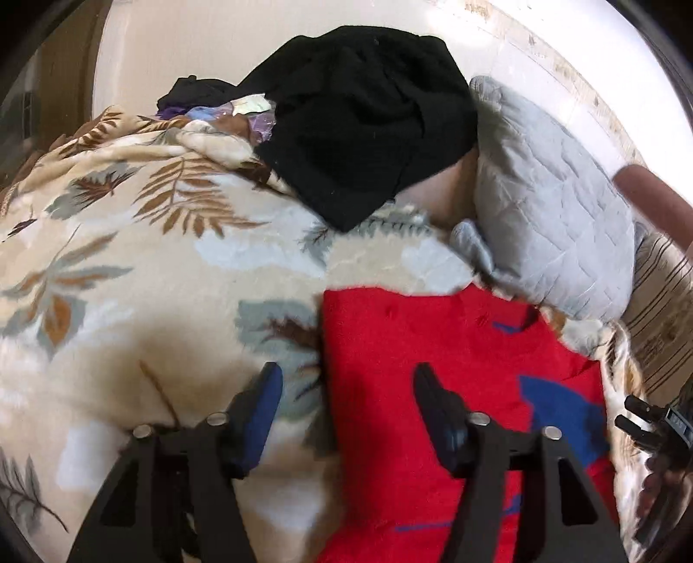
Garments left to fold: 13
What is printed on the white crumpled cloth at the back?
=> The crumpled cloth at the back is black and looks plain.
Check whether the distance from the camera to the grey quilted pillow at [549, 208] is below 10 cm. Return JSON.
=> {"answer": false}
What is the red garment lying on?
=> The red garment is lying on the leaf-print blanket.
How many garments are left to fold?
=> 13 garments
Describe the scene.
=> A wrist or gripper camera looks over a bed or couch covered with a cream cloth printed with leaves. A folded garment lies in front, with a dark bundle of fabric and a cushion behind it. Black gripper fingers reach in from the bottom, and another gripper-like device shows at the right edge.
